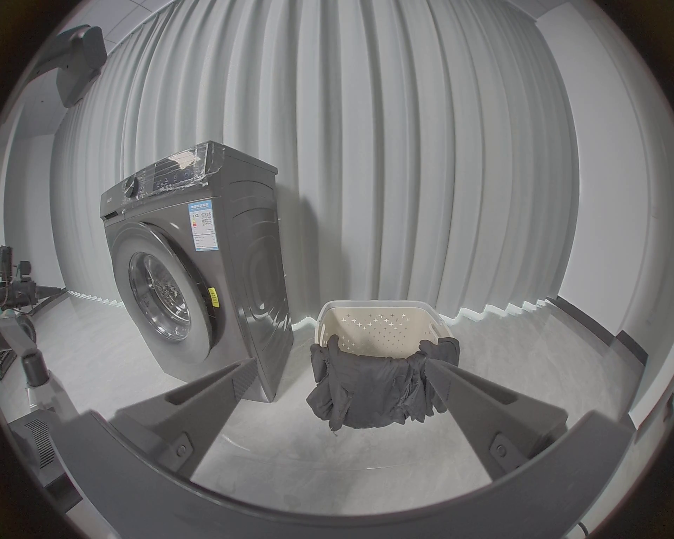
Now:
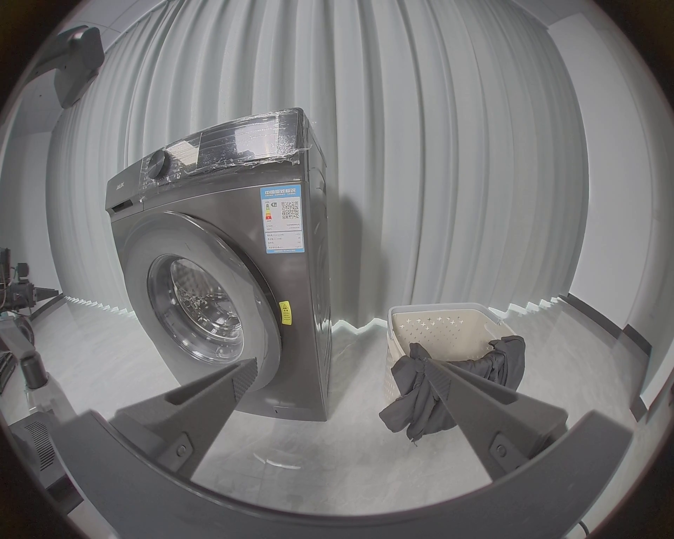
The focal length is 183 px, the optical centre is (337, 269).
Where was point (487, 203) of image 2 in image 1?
[455, 200]
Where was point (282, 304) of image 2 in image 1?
[210, 290]
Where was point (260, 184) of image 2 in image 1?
[188, 200]
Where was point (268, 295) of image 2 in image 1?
[199, 283]
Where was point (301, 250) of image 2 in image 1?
[216, 248]
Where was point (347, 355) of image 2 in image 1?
[306, 347]
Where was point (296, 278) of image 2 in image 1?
[216, 270]
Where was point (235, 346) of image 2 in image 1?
[187, 326]
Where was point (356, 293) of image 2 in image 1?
[317, 290]
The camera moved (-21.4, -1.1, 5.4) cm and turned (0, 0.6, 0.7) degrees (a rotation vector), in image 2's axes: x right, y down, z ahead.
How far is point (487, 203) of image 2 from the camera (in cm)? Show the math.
Same point in image 1: (455, 200)
Lens distortion: too large to triangulate
Estimated depth ≈ 81.4 cm
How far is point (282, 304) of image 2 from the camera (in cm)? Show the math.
Same point in image 1: (210, 290)
Lens distortion: too large to triangulate
Estimated depth ≈ 34.3 cm
